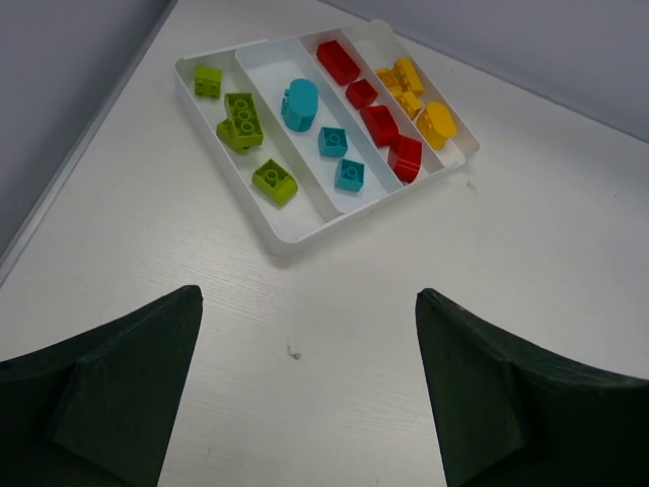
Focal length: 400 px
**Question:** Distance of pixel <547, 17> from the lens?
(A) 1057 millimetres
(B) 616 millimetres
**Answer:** (B) 616 millimetres

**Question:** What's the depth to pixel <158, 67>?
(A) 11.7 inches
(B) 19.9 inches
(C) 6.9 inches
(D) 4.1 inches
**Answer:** (B) 19.9 inches

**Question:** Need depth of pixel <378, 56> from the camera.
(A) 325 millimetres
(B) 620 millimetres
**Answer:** (B) 620 millimetres

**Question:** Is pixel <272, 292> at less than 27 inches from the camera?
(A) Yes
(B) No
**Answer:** (A) Yes

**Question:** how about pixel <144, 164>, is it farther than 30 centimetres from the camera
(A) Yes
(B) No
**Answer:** (A) Yes

